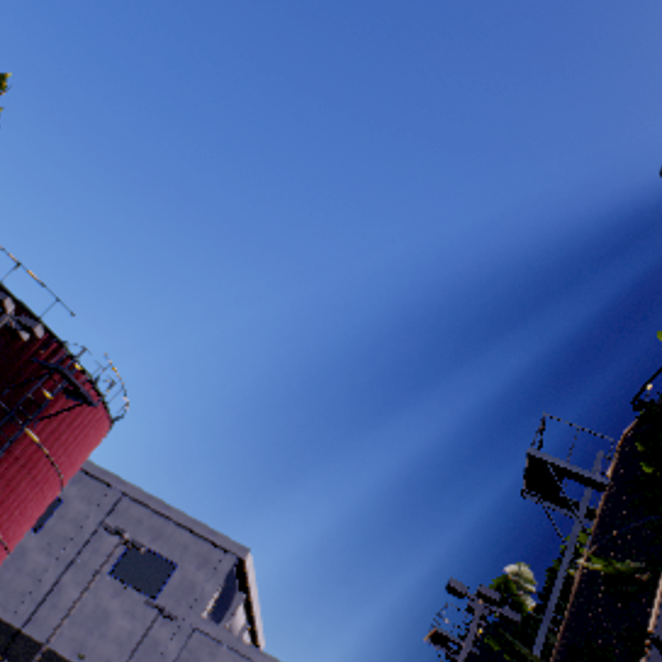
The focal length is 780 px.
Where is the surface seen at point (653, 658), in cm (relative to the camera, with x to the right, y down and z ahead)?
(249, 240, 611)

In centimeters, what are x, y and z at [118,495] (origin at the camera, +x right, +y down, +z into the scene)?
(-1483, 1112, 6471)

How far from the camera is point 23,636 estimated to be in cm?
6071

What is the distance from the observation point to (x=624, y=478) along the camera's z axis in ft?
55.5

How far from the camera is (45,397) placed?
34643mm

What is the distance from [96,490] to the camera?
65.4 meters

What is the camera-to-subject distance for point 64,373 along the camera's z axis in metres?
33.2

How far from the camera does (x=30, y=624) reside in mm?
61054

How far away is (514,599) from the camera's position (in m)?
43.4

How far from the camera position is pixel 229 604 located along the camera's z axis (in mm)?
70170

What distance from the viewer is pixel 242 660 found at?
59.7 meters
